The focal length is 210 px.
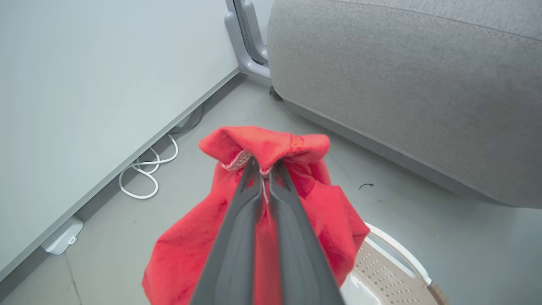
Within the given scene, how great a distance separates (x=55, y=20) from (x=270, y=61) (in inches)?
15.61

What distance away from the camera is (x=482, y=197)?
32.0 centimetres

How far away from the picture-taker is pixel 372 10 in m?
0.273

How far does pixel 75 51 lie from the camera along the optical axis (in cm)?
36.9

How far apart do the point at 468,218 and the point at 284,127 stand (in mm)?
456

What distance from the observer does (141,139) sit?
0.549 metres

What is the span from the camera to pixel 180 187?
553 millimetres

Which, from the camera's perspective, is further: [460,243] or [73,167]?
[73,167]

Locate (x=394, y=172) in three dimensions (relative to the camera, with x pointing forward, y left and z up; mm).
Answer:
(467, -283, -60)

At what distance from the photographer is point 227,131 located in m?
0.090

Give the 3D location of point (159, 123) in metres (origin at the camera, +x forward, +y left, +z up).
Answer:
(0.570, 0.310, 0.063)

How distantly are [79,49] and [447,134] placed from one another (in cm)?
64.2

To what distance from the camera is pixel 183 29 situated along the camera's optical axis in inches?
19.88

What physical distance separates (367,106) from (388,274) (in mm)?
257

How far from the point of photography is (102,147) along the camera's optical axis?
48.3 centimetres

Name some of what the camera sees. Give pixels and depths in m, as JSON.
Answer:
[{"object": "clothing", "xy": [271, 145], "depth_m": 0.083}]

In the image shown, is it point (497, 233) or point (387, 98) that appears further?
point (497, 233)

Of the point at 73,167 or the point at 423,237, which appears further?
the point at 73,167
